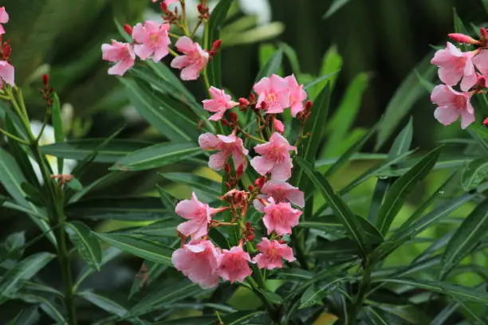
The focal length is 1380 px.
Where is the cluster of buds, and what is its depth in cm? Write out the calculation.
Pixel: (46, 90)
Opposite edges: (44, 74), (49, 105)
Size in pixels = √((49 − 44)² + (105 − 74)²) = 31 px
Real size ≈ 2.9 cm
Distance from the camera = focal length × real size ÷ size in pixels = 1380 × 2.9 ÷ 31 = 129.1 cm
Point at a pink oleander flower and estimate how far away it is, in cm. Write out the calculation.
Pixel: (224, 150)
Opposite edges: (198, 139), (246, 159)
Size in pixels = √((246 − 198)² + (159 − 139)²) = 52 px
Real size ≈ 4.1 cm
Distance from the camera = focal length × real size ÷ size in pixels = 1380 × 4.1 ÷ 52 = 108.8 cm
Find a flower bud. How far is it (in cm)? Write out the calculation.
Pixel: (462, 38)
Opposite edges: (447, 34), (478, 42)
Size in pixels = √((478 − 447)² + (42 − 34)²) = 32 px
Real size ≈ 2.5 cm
Distance from the camera = focal length × real size ÷ size in pixels = 1380 × 2.5 ÷ 32 = 107.8 cm
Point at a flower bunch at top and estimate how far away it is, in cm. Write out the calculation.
Pixel: (249, 197)
Opposite edges: (217, 283), (276, 75)
Size in pixels = √((276 − 217)² + (283 − 75)²) = 216 px
Real size ≈ 17.0 cm
Distance from the camera = focal length × real size ÷ size in pixels = 1380 × 17.0 ÷ 216 = 108.6 cm
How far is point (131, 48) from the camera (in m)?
1.19
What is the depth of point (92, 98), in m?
2.00
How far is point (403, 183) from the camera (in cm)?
121.1
